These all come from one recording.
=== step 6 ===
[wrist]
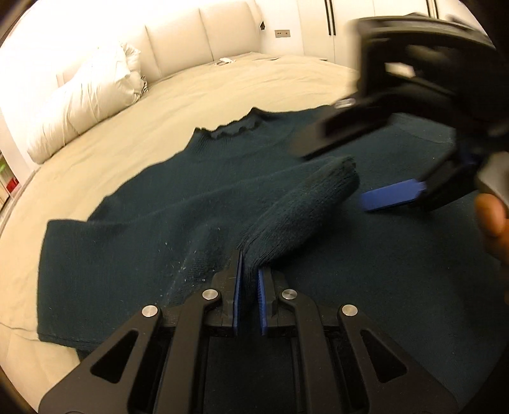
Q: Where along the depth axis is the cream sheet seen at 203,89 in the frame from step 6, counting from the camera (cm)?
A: 57.8
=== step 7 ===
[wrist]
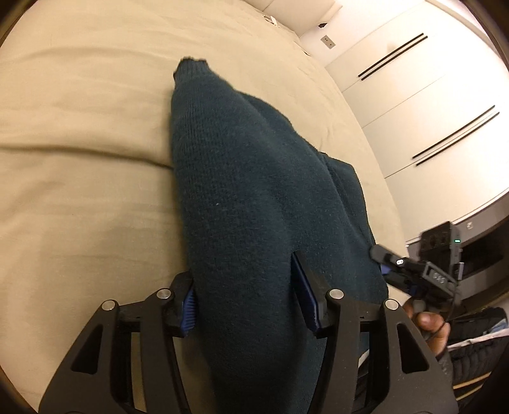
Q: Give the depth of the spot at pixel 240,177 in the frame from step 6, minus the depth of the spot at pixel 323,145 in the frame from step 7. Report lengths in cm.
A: -28.7
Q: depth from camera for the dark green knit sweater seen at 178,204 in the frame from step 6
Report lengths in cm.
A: 16.4
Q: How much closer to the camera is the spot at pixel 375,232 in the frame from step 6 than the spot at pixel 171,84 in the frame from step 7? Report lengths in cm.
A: 12.5
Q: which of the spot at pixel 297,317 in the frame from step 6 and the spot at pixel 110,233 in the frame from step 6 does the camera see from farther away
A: spot at pixel 110,233 in the frame from step 6
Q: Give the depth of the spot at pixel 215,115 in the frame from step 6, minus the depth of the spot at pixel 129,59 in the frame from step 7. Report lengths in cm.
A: 14.6
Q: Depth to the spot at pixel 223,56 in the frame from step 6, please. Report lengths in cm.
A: 127.6
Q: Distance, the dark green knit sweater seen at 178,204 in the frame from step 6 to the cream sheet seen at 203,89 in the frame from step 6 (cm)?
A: 58.4
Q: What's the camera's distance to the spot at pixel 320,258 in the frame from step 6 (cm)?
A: 11.8
